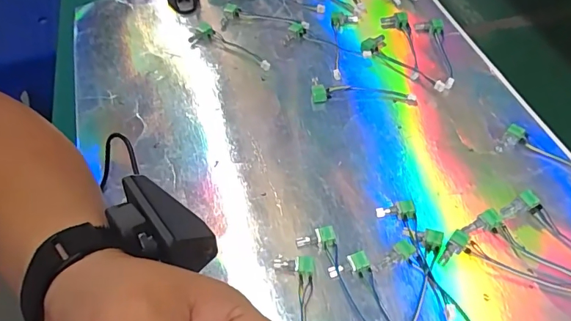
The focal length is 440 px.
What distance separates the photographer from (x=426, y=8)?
47.0 cm

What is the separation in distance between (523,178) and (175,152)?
0.921 ft

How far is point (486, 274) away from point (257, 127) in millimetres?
211

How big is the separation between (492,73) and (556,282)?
0.202 metres

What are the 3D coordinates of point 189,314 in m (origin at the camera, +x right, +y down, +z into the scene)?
(-0.039, 0.063, 0.180)

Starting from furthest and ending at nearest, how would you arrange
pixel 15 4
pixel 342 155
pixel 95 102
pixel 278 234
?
pixel 15 4 → pixel 95 102 → pixel 342 155 → pixel 278 234

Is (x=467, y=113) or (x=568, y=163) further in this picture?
(x=467, y=113)

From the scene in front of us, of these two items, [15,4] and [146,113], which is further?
[15,4]

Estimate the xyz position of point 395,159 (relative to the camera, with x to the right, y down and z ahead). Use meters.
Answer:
(0.090, -0.001, 0.358)

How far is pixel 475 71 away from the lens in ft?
1.357

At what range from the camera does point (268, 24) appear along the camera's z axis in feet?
1.523

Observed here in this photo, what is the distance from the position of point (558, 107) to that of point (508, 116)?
5.30 inches

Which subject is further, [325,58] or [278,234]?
[325,58]

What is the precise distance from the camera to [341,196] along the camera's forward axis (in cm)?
33.9

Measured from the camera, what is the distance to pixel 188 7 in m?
0.489

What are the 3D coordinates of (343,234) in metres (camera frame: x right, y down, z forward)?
(0.042, 0.054, 0.317)

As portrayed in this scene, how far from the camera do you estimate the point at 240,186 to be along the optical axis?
1.144 feet

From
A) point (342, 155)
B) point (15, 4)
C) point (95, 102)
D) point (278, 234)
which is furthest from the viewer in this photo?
point (15, 4)

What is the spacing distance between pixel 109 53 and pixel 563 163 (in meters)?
0.423

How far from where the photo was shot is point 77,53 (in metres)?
0.447

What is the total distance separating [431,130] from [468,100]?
0.169 ft

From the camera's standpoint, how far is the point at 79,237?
0.224m

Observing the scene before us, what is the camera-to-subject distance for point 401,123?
380mm
